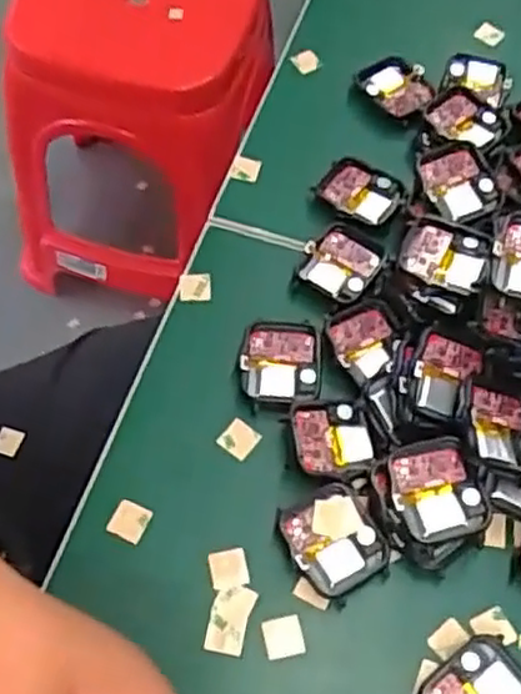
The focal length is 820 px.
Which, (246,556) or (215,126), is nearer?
(246,556)

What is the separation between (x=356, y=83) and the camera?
488 mm

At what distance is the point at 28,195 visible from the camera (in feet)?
3.549

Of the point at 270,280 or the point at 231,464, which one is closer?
the point at 231,464

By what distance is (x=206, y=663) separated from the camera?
33.2cm

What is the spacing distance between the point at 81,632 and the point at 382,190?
0.277m

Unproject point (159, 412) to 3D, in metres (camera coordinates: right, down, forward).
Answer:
(-0.047, 0.031, 0.387)

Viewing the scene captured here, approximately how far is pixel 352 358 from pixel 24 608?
19.0 centimetres

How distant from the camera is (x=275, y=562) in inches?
13.83

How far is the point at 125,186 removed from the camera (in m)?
1.398

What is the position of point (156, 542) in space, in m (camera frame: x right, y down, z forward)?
(-0.045, 0.085, 0.357)

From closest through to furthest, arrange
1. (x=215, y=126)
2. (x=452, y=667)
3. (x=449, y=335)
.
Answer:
(x=452, y=667) → (x=449, y=335) → (x=215, y=126)

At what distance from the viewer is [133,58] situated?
4.007ft

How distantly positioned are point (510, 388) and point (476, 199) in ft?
0.363

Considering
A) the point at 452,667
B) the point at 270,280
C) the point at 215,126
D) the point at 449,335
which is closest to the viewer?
the point at 452,667

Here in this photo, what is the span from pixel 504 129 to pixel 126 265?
723mm

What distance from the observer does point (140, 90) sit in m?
0.912

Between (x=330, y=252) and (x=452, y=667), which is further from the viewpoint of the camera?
(x=330, y=252)

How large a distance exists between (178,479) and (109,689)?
127mm

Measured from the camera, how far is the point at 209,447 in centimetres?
37.9

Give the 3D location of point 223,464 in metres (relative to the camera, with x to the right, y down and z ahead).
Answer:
(-0.017, 0.054, 0.376)

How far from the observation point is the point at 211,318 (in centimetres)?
41.3

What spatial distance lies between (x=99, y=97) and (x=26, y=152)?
15.6cm
